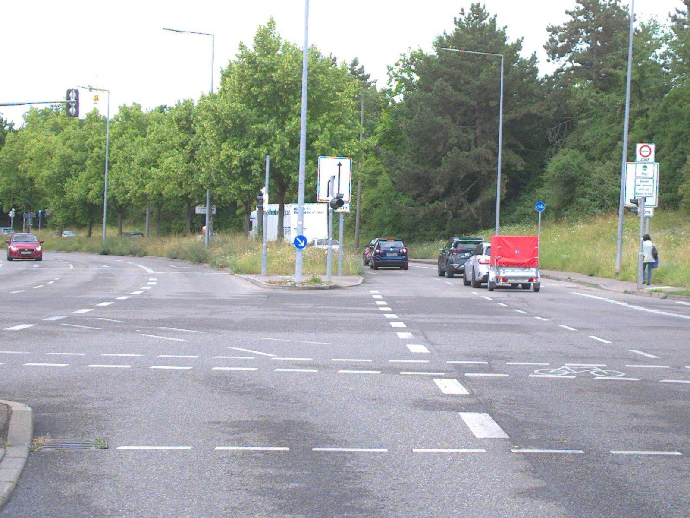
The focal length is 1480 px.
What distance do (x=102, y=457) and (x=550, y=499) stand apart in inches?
123

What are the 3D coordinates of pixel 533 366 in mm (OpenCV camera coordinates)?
(2236, 1267, 17530)

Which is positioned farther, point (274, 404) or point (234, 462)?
point (274, 404)

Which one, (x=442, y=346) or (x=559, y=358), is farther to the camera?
(x=442, y=346)

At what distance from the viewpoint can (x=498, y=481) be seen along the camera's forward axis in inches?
361

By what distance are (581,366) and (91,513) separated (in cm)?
1029

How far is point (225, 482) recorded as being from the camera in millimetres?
9065

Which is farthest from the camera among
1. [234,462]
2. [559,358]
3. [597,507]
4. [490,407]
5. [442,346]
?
[442,346]

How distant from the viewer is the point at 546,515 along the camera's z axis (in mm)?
8105

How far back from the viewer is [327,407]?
12.8m

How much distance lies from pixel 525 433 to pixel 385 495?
314 centimetres

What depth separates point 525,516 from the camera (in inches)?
314

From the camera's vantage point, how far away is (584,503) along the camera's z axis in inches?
333

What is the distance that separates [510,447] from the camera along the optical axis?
1061 centimetres

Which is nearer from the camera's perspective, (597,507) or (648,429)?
(597,507)

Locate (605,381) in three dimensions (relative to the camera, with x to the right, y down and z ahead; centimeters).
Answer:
(276, 129, 1564)

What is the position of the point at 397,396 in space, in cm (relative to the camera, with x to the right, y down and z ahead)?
(49, 128, 1380)

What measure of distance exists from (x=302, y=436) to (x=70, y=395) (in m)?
3.24

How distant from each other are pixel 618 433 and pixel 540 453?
1.32 metres

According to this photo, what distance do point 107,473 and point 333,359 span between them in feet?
29.6

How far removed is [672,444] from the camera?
35.4ft

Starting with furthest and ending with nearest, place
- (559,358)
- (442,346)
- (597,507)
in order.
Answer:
1. (442,346)
2. (559,358)
3. (597,507)

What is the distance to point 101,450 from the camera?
408 inches
